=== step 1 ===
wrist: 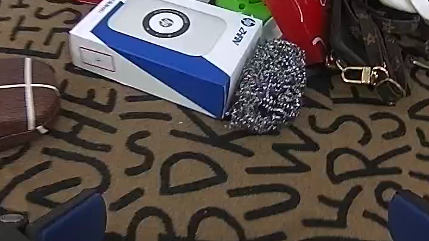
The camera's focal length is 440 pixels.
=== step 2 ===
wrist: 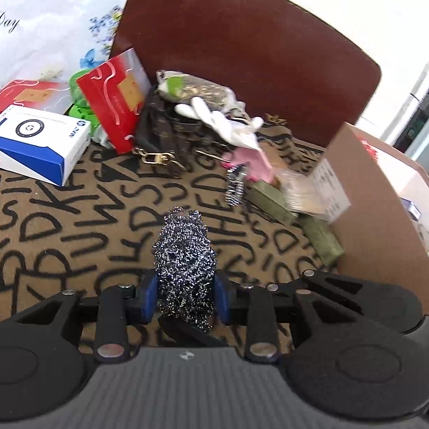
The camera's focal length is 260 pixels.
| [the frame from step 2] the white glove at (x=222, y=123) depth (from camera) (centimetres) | 31 |
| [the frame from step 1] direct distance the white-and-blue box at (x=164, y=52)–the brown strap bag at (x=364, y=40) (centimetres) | 14 |
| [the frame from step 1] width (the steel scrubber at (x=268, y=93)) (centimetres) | 4 |
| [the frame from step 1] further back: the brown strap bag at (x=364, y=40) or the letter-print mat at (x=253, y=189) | brown strap bag |
